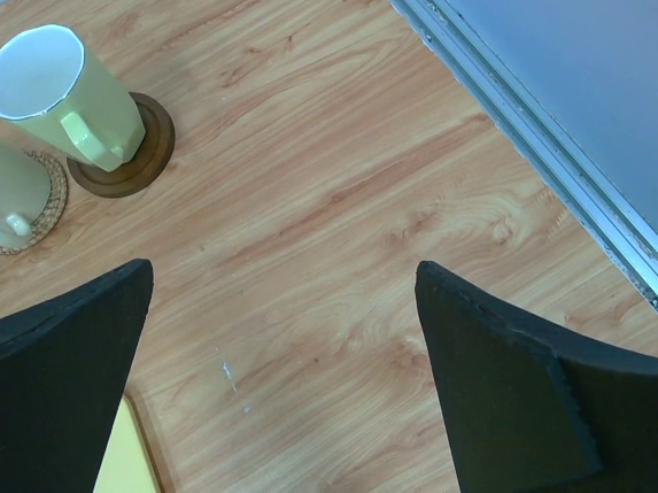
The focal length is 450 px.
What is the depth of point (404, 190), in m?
0.369
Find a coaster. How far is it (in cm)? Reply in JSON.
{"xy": [137, 174], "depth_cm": 41.2}
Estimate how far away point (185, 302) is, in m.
0.374
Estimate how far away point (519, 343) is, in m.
0.082
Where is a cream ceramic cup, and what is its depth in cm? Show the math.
Pixel: (45, 84)
Edges: (44, 140), (92, 55)
Apparent size = √((92 - 44)² + (140 - 55)²) = 98 px
Real size ≈ 7.4 cm
Distance = focal length × real size / apparent size = 450 × 7.4 / 98 = 34.0 cm
